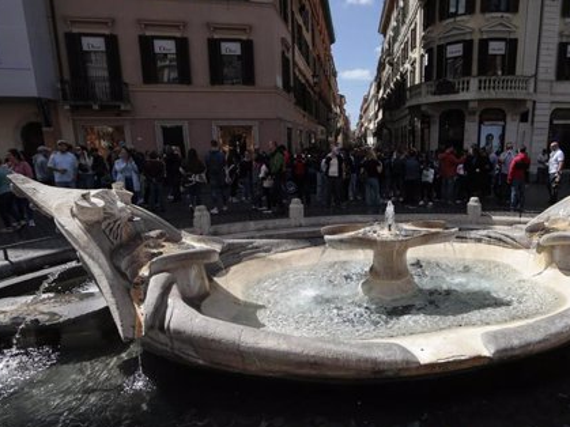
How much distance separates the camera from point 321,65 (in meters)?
39.6

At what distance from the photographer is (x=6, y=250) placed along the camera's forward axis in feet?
22.7

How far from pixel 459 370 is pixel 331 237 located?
1.90 m

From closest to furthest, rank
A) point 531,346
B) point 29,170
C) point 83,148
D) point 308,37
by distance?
point 531,346
point 29,170
point 83,148
point 308,37

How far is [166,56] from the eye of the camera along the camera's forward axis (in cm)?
1712

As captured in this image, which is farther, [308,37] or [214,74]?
[308,37]

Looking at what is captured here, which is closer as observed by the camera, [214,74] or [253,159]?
[253,159]

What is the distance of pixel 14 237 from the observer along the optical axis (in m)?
9.04

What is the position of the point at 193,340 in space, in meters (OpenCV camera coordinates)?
(-0.67, 0.97, 3.17)

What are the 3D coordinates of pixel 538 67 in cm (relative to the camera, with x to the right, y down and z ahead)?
(1285, -744, 1864)

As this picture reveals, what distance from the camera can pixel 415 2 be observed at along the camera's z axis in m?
25.8

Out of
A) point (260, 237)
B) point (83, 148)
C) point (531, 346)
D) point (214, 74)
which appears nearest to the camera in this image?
point (531, 346)

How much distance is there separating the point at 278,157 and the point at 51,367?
7347 millimetres

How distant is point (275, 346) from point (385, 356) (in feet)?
2.61

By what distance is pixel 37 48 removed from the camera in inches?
665

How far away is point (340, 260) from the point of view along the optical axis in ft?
19.4

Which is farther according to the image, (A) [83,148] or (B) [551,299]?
(A) [83,148]

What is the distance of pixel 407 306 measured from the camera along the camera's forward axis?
14.1 ft

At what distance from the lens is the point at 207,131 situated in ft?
57.8

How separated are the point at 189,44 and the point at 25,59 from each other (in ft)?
19.5

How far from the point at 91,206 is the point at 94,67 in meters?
15.5

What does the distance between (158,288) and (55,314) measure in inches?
71.4

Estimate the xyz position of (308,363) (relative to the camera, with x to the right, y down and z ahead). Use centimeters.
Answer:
(18, 108, 286)
